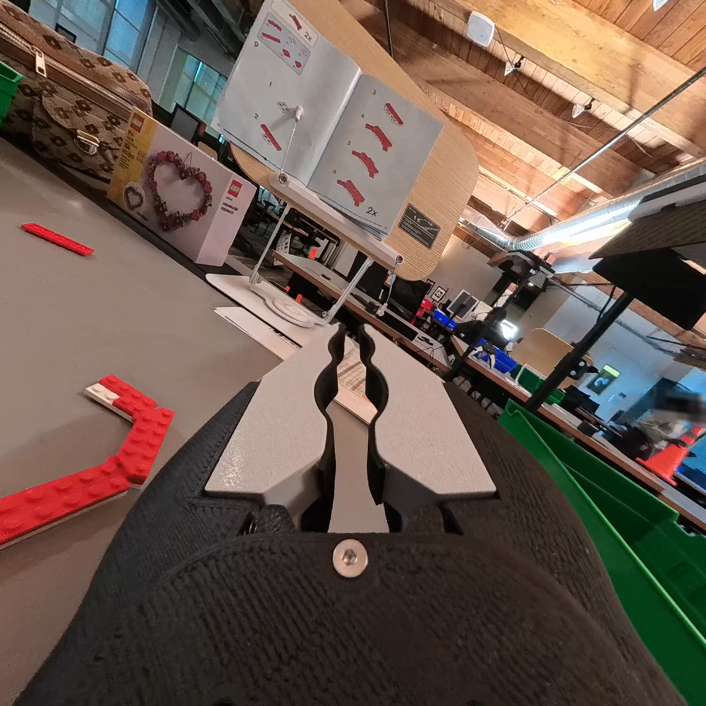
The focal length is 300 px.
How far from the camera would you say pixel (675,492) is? Maybe 193.2 centimeters.
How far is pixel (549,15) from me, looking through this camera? Maybe 244.5 centimeters.
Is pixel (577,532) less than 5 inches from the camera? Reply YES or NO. YES
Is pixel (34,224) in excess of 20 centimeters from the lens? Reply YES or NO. YES
